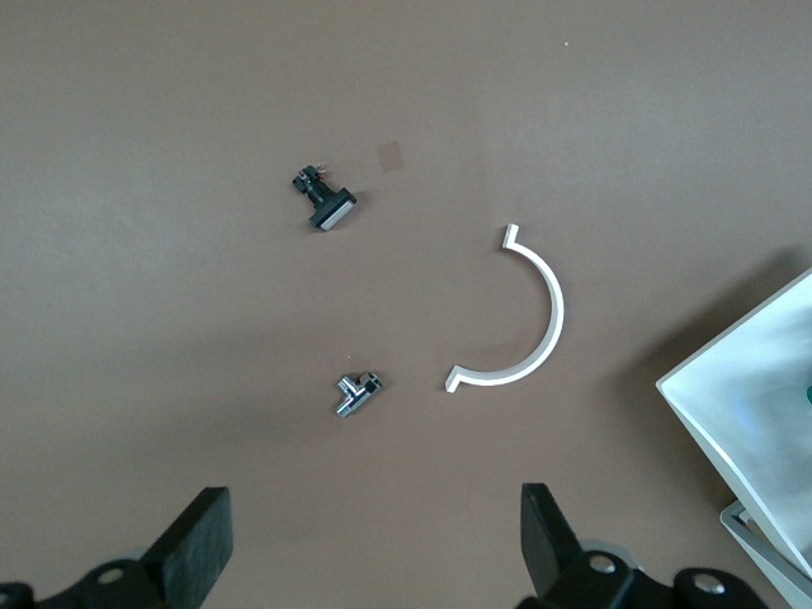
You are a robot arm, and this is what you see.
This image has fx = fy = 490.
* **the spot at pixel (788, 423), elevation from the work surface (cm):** 2.3
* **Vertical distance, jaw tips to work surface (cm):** 39.2
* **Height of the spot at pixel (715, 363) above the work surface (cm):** 6.2
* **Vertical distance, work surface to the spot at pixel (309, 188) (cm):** 1.6
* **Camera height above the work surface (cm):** 54.5
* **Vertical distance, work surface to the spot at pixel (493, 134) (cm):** 0.0
